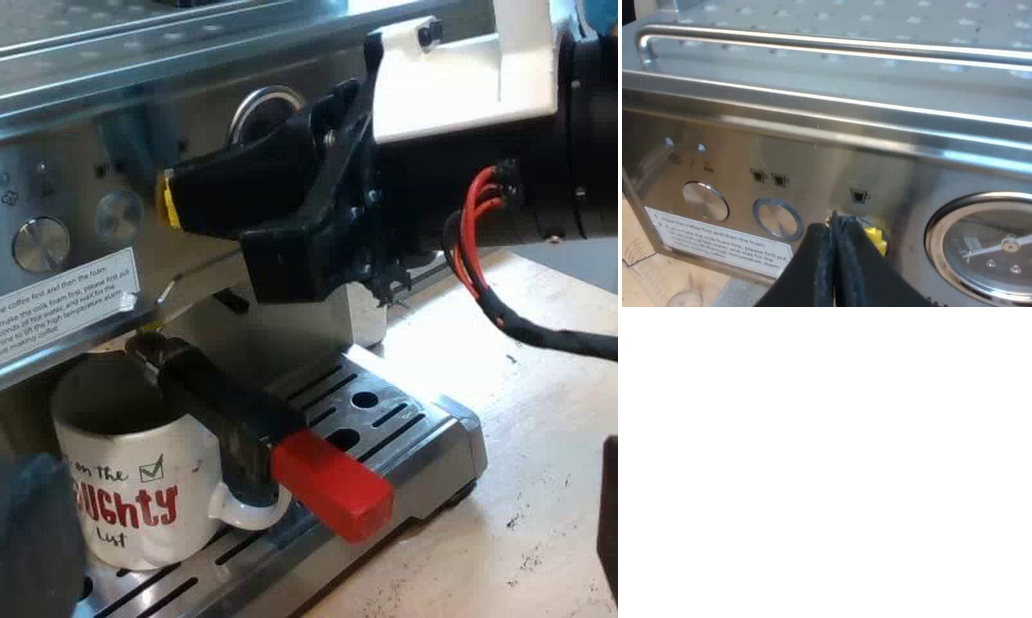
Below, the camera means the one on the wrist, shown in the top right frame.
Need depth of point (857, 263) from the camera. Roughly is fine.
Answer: Somewhere near 4 in.
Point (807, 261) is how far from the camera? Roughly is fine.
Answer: It's about 4 in away.
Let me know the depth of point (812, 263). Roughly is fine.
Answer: The camera is 4 in from point (812, 263).
